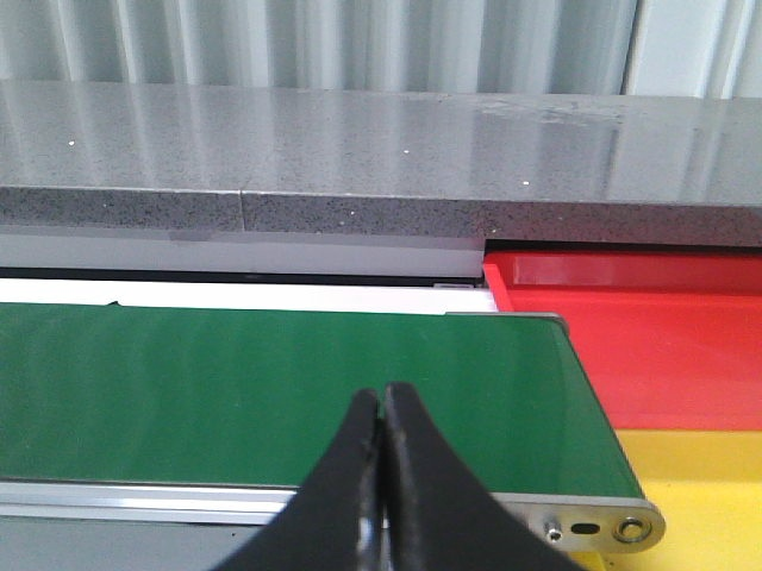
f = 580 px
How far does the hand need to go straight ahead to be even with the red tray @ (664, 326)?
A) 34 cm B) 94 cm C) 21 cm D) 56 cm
A
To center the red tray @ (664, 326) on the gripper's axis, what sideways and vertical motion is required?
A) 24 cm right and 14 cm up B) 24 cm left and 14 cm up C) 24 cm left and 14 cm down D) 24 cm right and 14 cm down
D
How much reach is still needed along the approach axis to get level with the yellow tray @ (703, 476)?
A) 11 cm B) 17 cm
B
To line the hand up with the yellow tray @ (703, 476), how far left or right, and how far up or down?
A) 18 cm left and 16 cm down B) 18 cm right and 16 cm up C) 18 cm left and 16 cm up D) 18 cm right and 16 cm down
D
